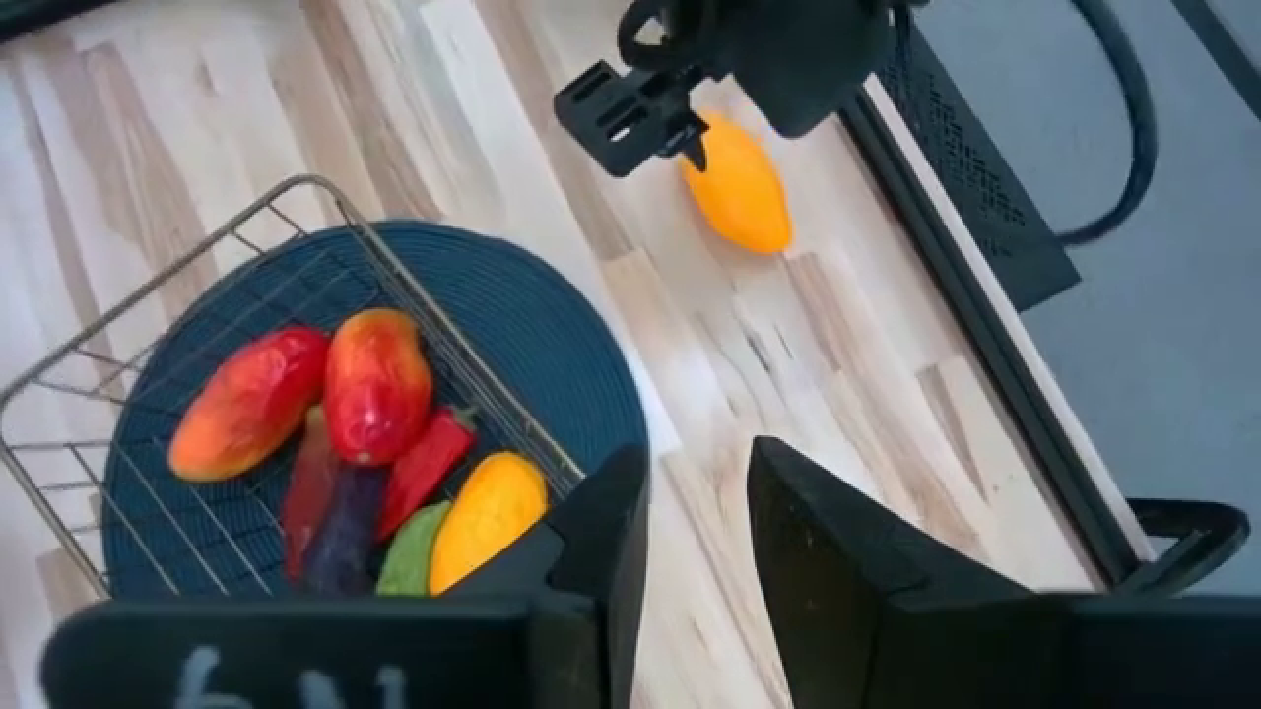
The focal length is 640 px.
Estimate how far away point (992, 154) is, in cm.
82.4
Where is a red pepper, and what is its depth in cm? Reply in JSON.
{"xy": [448, 436], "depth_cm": 42.1}
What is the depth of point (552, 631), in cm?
4.1
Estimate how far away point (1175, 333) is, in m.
1.357
